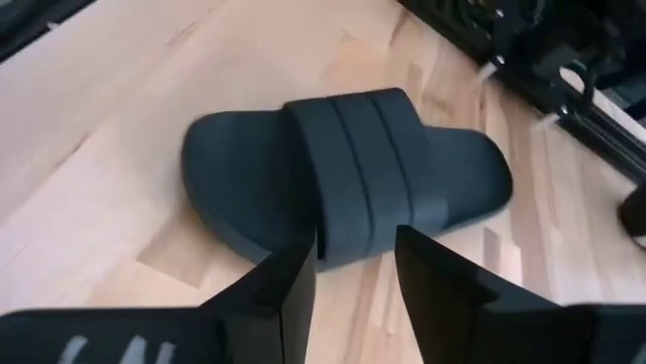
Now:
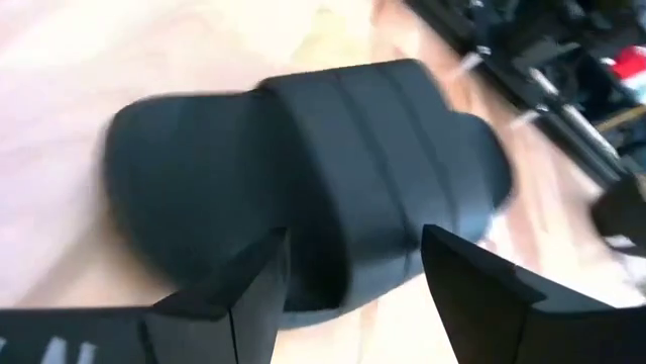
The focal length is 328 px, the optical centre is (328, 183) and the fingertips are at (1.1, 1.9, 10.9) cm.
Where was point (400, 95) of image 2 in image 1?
[381, 120]
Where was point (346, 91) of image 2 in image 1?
[340, 115]
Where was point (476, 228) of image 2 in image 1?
[431, 223]
